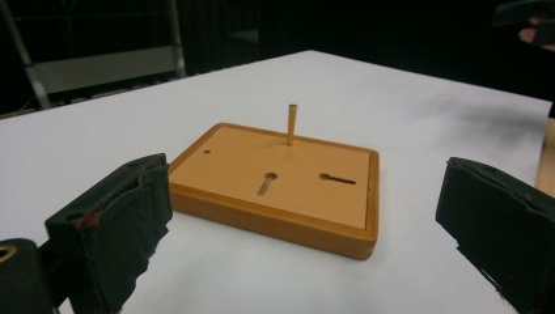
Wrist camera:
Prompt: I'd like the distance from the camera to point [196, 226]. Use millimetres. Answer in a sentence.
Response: The distance from the camera to point [196, 226] is 211 millimetres.

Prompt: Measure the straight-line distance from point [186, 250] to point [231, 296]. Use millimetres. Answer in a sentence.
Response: A straight line from point [186, 250] to point [231, 296] would be 47 millimetres long.

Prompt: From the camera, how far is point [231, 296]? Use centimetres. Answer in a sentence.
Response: Measured from the camera, point [231, 296] is 16.7 centimetres away.

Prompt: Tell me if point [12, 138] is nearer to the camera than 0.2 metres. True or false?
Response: false

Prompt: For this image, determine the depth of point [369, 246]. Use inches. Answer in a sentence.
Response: From where the picture was taken, point [369, 246] is about 7.1 inches away.

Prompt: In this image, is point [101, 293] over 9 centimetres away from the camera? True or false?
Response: false

